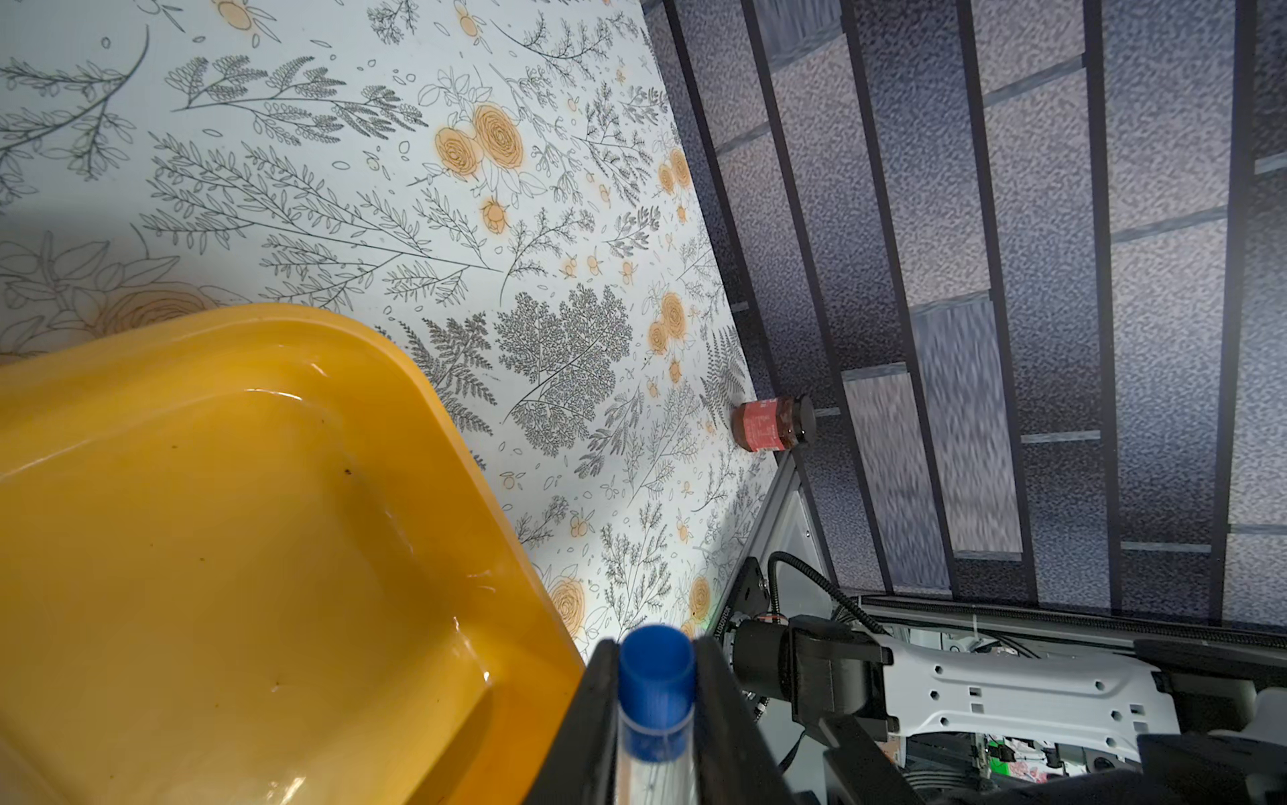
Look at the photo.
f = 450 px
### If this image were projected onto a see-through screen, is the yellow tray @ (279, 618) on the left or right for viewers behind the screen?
right

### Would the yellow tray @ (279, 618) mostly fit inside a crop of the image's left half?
yes

